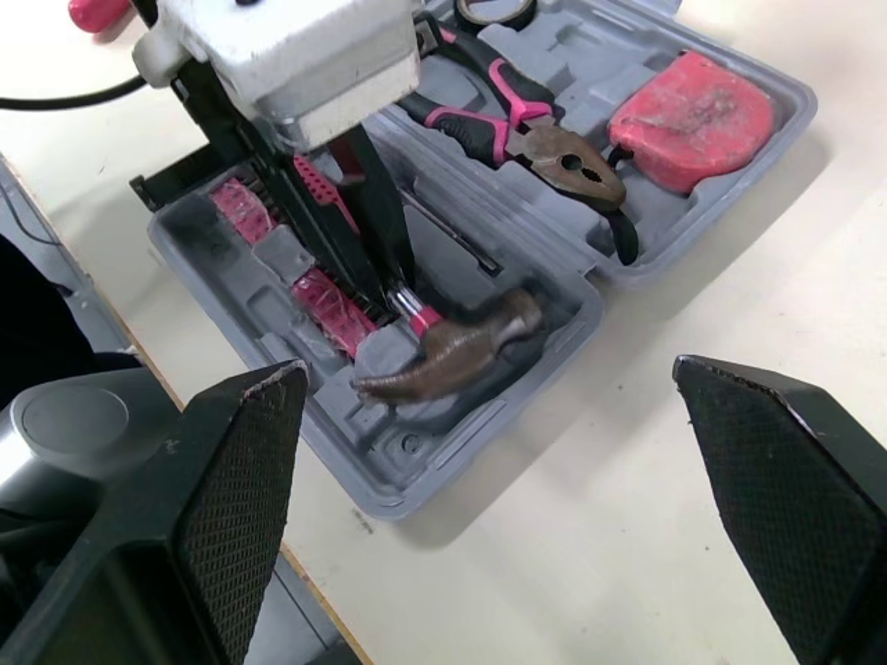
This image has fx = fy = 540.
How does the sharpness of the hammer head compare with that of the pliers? The hammer head is blurrier
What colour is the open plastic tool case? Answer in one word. Grey
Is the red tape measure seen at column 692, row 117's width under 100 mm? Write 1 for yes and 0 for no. 1
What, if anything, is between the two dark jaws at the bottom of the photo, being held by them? Nothing, they're open and empty
